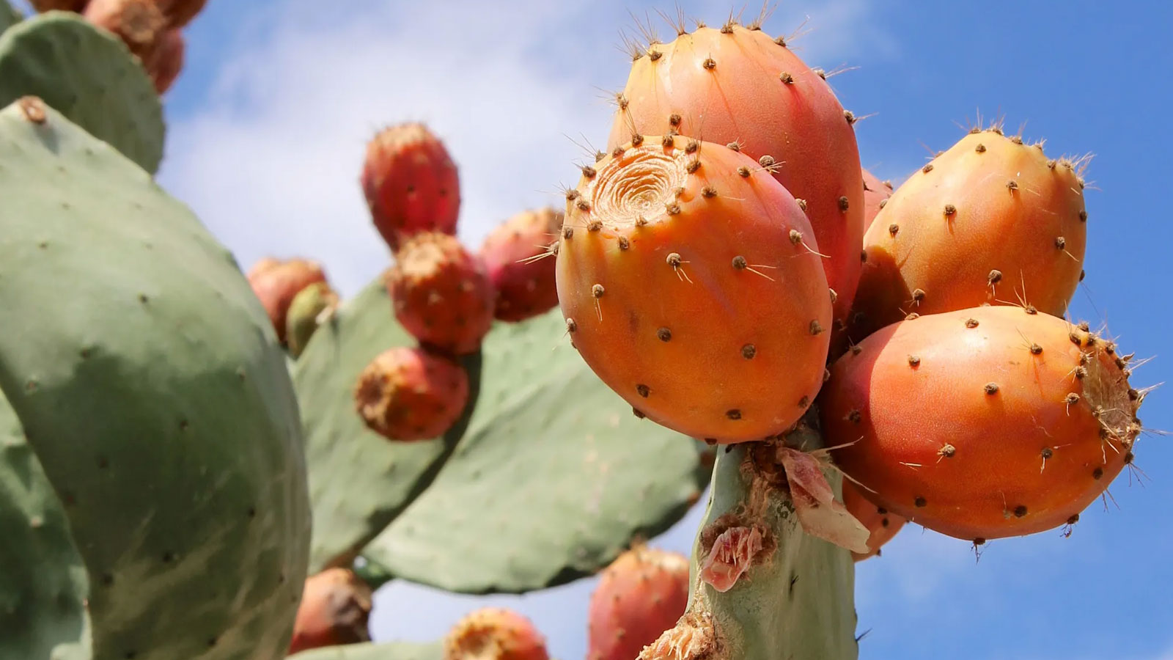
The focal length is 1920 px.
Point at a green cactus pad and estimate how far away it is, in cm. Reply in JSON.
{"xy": [542, 476], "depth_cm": 86.5}
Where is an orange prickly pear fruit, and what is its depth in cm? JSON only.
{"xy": [758, 127], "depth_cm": 42.5}
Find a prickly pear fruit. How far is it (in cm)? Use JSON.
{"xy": [982, 421], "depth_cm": 40.6}
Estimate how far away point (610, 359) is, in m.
0.39
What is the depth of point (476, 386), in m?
0.93
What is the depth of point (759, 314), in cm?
38.6
